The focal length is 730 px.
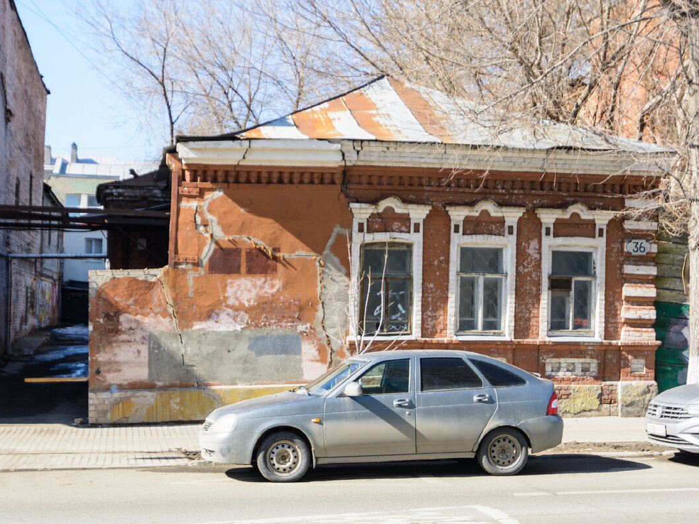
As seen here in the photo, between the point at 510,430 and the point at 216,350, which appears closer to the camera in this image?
the point at 510,430

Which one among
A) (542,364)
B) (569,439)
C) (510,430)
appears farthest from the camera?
(542,364)

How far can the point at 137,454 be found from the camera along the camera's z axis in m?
10.0

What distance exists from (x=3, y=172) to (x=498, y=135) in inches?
583

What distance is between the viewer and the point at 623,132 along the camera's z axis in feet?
68.9

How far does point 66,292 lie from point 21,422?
33397 millimetres

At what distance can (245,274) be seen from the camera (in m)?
12.8

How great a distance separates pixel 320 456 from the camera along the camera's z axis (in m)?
8.33

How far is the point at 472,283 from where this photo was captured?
44.6 ft

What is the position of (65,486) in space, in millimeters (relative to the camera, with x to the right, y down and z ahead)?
(-3187, 2515, 8192)

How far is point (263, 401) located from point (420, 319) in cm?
525

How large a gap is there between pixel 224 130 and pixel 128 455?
59.2 feet

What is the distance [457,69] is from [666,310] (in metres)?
6.85

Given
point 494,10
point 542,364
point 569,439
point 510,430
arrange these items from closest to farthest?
point 510,430 → point 569,439 → point 542,364 → point 494,10

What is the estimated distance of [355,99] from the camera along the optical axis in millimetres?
14767

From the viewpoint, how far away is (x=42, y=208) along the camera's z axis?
46.2ft

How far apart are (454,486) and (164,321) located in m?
6.35

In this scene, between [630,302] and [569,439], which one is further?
[630,302]

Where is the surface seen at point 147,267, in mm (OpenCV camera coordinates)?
(-4888, 134, 17662)

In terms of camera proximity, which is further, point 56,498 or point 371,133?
point 371,133

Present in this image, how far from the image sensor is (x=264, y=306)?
12.8 m

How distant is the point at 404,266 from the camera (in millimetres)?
13353

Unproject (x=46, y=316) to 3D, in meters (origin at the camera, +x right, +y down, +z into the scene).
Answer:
(-14.42, 2.58, 34.82)
